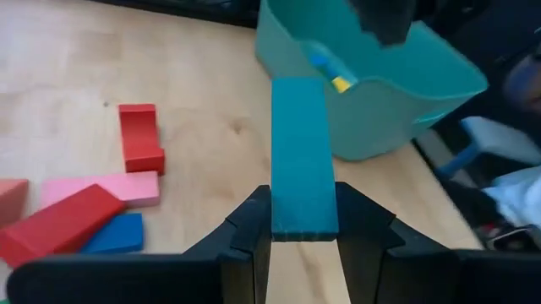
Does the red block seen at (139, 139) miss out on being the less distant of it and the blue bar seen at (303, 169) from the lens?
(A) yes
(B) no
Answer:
A
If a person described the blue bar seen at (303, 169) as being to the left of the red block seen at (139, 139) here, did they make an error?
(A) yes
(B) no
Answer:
A
